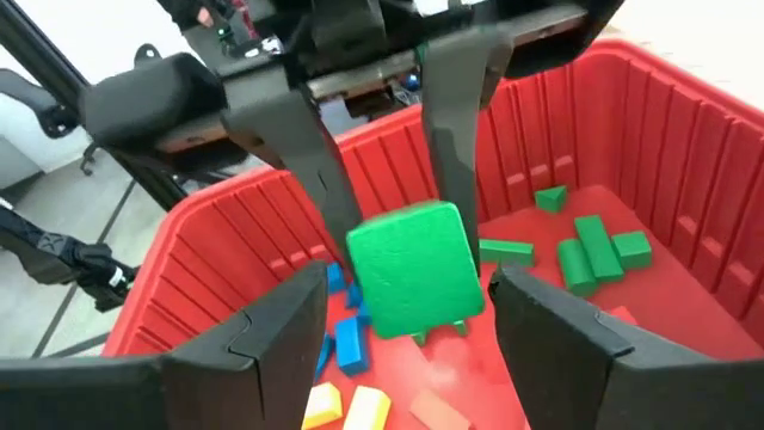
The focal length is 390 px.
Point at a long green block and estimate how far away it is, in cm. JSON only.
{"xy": [503, 251], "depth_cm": 48.0}
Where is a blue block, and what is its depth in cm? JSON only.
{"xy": [349, 329], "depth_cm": 47.3}
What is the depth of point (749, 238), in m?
0.323
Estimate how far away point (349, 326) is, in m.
0.475
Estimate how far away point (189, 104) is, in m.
0.137
